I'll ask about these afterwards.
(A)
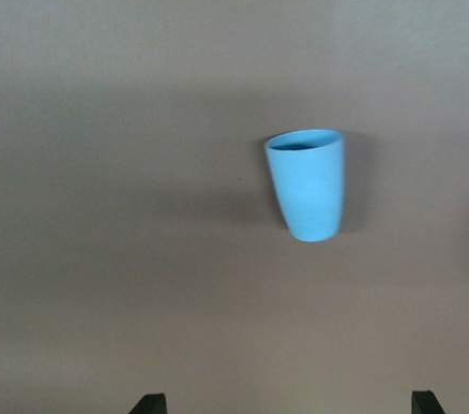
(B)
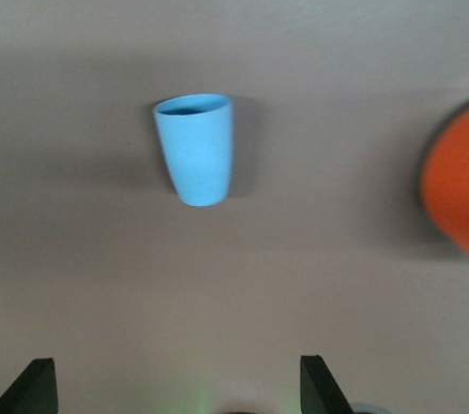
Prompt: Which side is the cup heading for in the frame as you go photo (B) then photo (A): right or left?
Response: right

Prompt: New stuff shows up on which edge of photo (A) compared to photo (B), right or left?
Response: left

